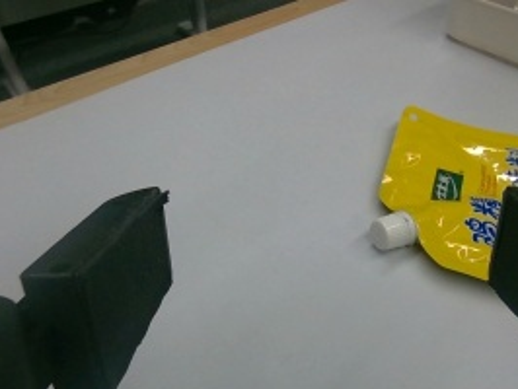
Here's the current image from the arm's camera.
I need to know whether the white cap at (394, 232) is narrow enough for fingers that open to 1 centimetre. Is it?
A: Yes
B: No
B
Work out the camera-relative left/right, up/down and forward/back move that takes the seaweed bag at (454, 162) to the spot where the white cap at (394, 232) is.
A: 5.6 centimetres to the left, 5.1 centimetres down, 5.9 centimetres back
B: 5.6 centimetres to the right, 5.1 centimetres down, 5.9 centimetres back
C: 5.6 centimetres to the left, 5.1 centimetres up, 5.9 centimetres back
D: 5.6 centimetres to the right, 5.1 centimetres up, 5.9 centimetres back
A
